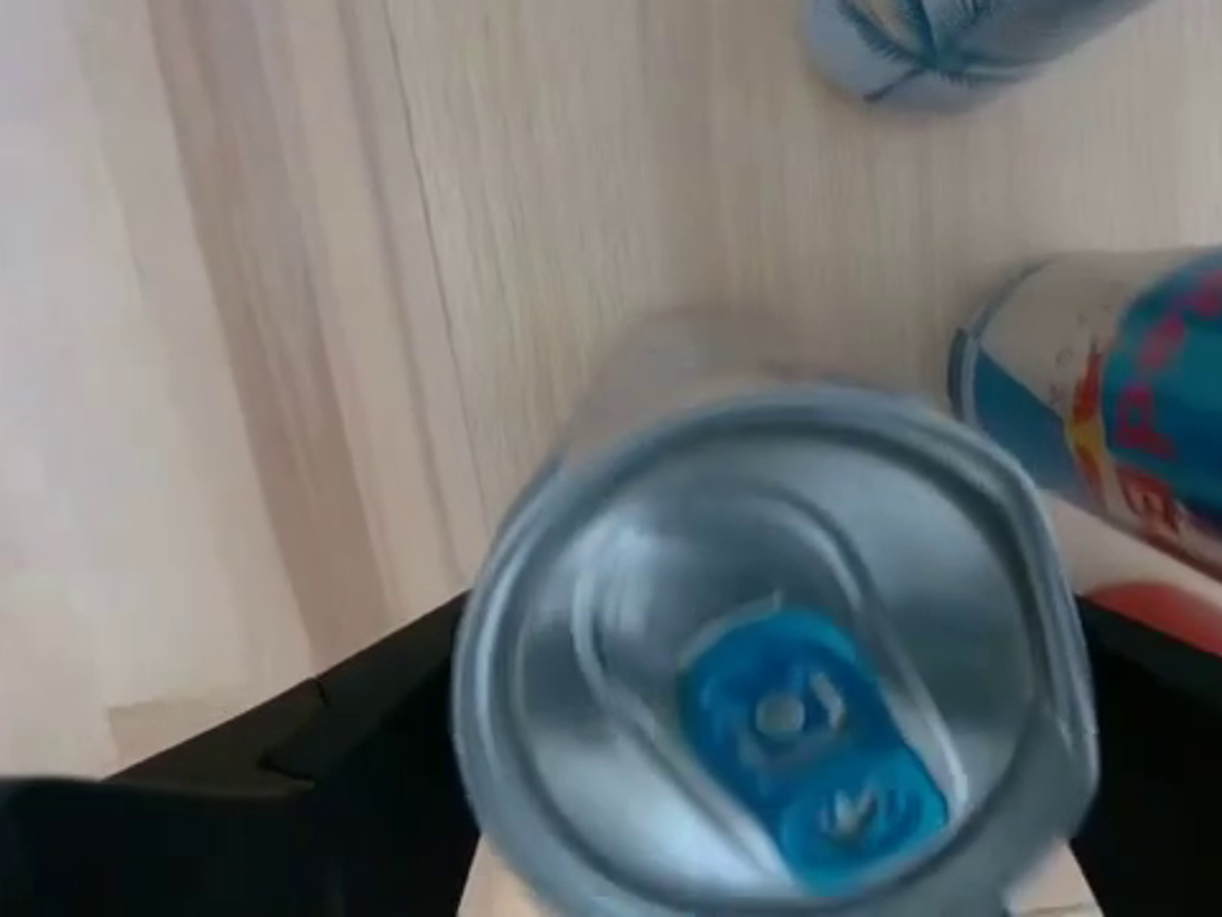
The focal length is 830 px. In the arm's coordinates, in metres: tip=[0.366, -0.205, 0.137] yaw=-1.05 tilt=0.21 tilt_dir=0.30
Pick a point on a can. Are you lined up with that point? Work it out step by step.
Can: at (772, 683)
Spot straight below the gripper: (769, 605)
Gap right in the image ~ -0.005 m
Gap up in the image ~ 0.005 m (measured in the arm's xy plane; from this camera angle, the point appears below the landing spot)
Image right, in the arm's axes = (cos(yaw), sin(yaw)) = (cos(-1.05), sin(-1.05)) = (0.498, -0.867)
Image up, in the arm's axes = (-sin(yaw), cos(yaw)) = (0.867, 0.498)
Move = gap right * image right + gap up * image up = -0.005 * (0.498, -0.867) + 0.005 * (0.867, 0.498) = (0.002, 0.007) m
New position = tip + move = (0.366, -0.205) + (0.002, 0.007) = (0.368, -0.198) m
Length of the move = sqrt(0.002**2 + 0.007**2) = 0.007 m
Lined up (within 0.02 m)? 0.007 < 0.02, so yes
